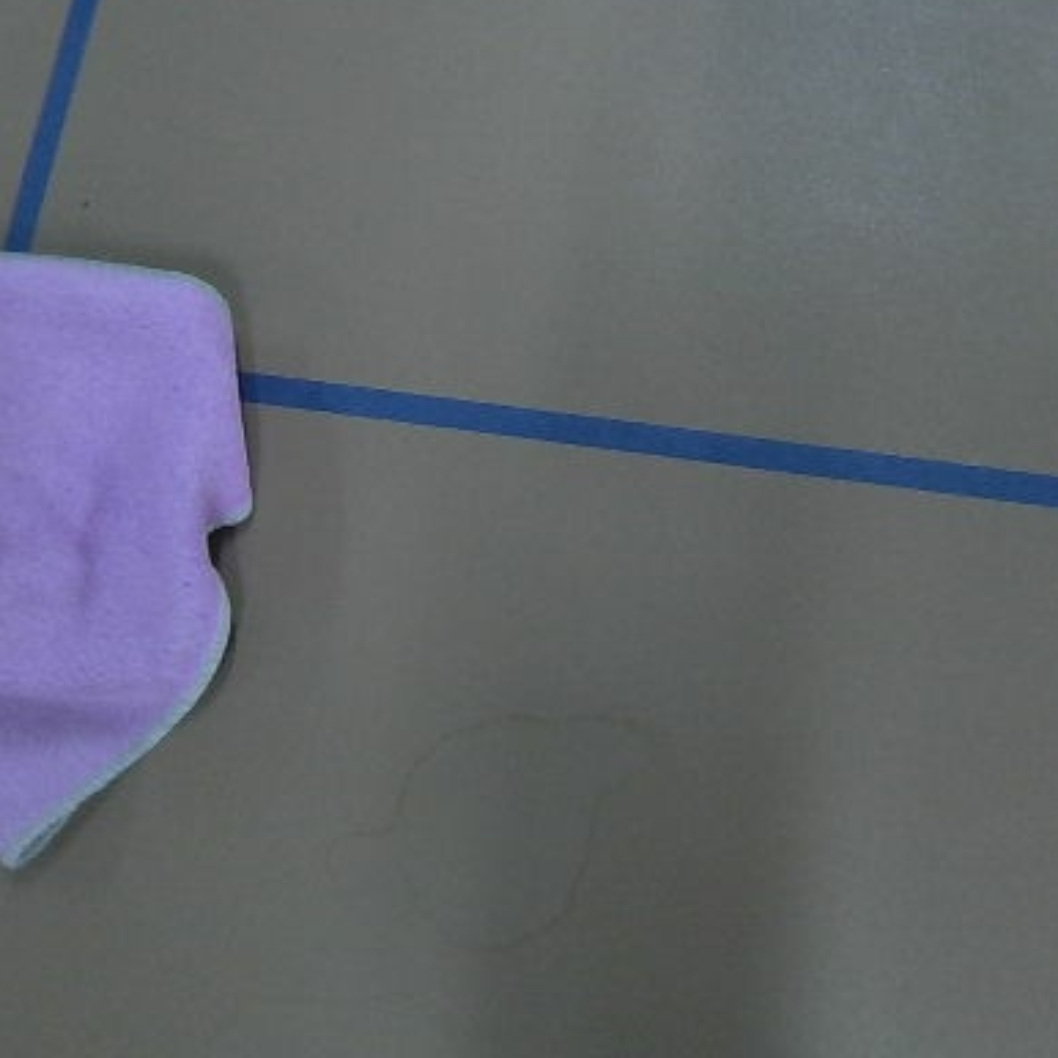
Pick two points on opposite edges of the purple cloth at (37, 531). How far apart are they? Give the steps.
Physical size ≈ 18.4 cm
Edge pixels: (37, 256), (37, 851)
Apparent size = 851 − 256 = 595 px
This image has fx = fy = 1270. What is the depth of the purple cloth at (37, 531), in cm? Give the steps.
Distance from the camera = focal length × physical size ÷ apparent size = 1270 × 18.4 ÷ 595 = 39.3 cm
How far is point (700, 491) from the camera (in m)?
0.41
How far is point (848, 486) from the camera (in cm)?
40.5
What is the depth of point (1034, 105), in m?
0.43
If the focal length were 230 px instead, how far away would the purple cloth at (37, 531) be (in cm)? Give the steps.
Distance from the camera = focal length × physical size ÷ apparent size = 230 × 18.4 ÷ 595 = 7.1 cm
